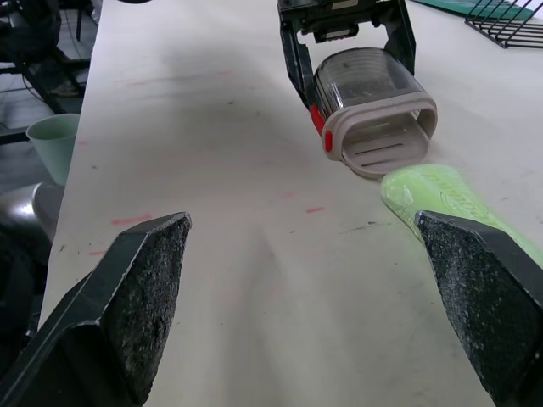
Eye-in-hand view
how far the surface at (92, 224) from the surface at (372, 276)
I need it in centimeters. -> 14.8
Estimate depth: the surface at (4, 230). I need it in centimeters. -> 29.2
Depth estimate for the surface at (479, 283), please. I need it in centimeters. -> 7.2
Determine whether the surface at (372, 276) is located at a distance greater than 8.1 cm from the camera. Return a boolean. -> true
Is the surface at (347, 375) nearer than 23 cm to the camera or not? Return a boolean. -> true
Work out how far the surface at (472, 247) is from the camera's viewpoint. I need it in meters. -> 0.075
